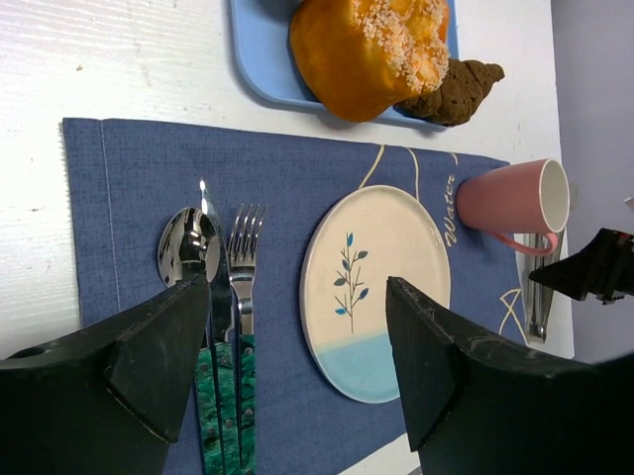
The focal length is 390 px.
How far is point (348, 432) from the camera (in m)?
0.355
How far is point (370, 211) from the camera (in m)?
0.377
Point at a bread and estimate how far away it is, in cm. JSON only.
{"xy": [458, 91], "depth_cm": 39.7}
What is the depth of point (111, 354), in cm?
7.6
